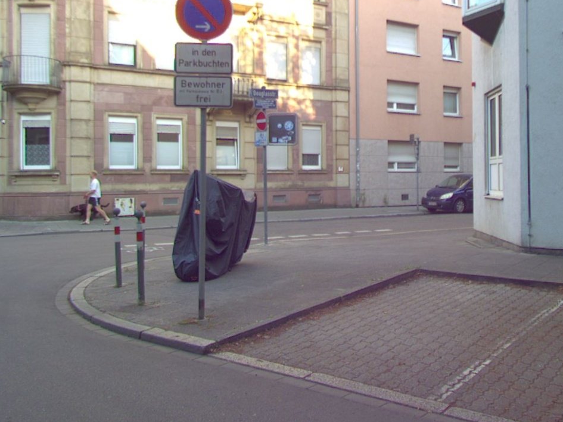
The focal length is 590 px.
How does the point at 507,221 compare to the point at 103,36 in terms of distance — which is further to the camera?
the point at 103,36

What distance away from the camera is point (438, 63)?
28183 millimetres

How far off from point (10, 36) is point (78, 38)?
2218 mm

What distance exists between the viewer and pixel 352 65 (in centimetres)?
2572

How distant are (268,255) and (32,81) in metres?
13.0

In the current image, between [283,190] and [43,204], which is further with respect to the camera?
[283,190]

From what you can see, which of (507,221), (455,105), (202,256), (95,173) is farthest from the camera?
(455,105)

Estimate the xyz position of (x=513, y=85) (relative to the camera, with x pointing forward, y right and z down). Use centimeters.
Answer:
(1010, 410, -215)

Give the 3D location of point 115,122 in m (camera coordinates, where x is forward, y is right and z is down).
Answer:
(21.30, -5.79, -3.07)

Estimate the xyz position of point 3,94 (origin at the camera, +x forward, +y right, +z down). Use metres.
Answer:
(20.43, -9.26, -3.81)

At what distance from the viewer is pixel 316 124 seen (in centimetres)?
2510

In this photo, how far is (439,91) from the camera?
92.5 ft

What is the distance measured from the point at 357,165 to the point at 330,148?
1.43 m

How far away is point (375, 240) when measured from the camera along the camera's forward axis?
545 inches

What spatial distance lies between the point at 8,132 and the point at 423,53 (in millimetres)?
18130

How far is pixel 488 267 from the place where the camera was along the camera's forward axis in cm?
852

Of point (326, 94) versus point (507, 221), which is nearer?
point (507, 221)

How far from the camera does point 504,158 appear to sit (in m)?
10.9

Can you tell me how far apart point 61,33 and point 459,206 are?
16153 millimetres

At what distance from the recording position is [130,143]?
75.1 feet

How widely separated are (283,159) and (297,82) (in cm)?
319

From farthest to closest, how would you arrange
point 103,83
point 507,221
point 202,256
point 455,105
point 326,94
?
point 455,105 → point 326,94 → point 103,83 → point 507,221 → point 202,256

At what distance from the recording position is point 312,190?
985 inches
